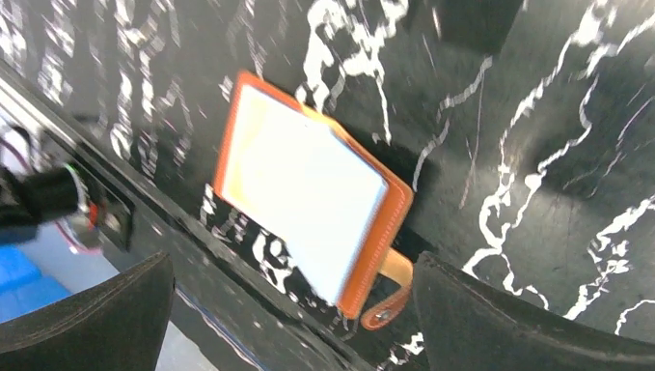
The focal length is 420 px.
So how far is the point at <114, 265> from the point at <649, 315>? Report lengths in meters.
0.512 meters.

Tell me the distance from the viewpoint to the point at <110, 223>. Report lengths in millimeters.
468 millimeters.

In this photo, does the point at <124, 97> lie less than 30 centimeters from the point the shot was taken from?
No.

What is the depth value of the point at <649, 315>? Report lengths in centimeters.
20.2 centimeters.

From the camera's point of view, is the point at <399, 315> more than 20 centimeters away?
Yes.

